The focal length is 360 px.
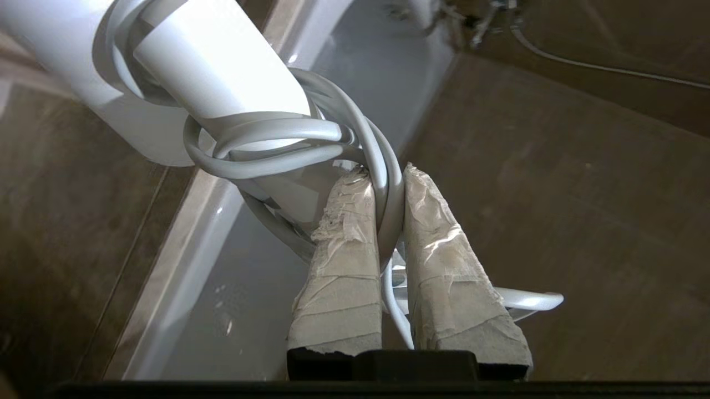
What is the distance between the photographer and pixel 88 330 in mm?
611

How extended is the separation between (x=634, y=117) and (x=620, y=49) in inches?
11.48

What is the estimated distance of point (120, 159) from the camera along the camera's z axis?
2.080 ft

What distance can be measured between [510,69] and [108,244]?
1.144 m

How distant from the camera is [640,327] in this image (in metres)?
0.933

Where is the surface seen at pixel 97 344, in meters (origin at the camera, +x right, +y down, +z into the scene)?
(-0.439, 0.245, 0.599)

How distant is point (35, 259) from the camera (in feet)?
2.263

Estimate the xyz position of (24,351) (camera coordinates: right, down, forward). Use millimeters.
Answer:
(-628, 286, 670)

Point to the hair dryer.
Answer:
(211, 71)

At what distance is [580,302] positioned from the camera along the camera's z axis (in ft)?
3.246

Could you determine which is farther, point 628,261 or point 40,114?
point 628,261

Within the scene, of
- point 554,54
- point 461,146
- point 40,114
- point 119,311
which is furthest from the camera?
point 461,146

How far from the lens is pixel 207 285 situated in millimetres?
669

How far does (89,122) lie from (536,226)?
3.722 ft

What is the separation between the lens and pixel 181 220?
1.832 feet

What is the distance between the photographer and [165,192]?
580mm

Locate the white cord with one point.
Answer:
[277, 133]

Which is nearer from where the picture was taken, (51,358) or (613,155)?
(51,358)

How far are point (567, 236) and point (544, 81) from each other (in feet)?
1.528
